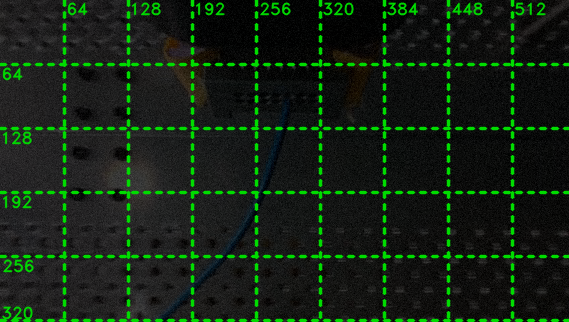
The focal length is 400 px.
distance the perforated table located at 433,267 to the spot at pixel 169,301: 7.4 inches
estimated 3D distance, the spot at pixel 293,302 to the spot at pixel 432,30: 9.0 inches
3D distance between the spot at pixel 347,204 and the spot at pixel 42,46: 10.3 inches
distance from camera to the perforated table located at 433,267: 11.3 inches
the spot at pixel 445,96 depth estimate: 12.0 inches
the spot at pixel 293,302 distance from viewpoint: 11.2 inches
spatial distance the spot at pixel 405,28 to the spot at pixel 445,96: 2.4 inches
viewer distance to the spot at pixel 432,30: 12.3 inches
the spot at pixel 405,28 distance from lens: 12.3 inches
